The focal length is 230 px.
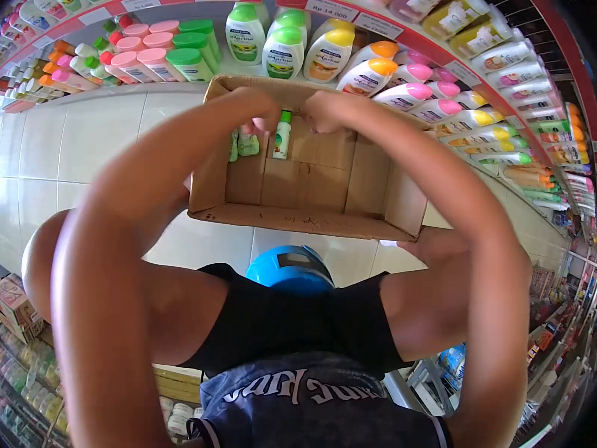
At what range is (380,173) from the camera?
65.7 centimetres

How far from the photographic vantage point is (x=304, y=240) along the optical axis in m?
0.693

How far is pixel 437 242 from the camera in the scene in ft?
1.409

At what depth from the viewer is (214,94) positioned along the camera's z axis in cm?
35.8

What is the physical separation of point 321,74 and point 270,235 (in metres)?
0.460

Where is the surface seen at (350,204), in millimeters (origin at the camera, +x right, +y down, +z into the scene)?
(153, -58, 667)

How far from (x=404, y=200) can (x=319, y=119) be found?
0.344 meters

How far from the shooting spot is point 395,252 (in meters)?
0.718

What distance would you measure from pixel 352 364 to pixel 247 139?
0.555 metres

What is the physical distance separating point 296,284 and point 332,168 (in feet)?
1.109

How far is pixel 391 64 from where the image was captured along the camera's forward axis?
30.7 centimetres

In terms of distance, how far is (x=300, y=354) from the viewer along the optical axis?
0.309 meters

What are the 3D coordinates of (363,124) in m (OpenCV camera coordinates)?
(0.084, -0.126, 0.264)

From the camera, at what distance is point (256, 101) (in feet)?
0.878

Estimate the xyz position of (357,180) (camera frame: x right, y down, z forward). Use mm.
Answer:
(176, -127, 655)

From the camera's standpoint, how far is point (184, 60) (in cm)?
29.6
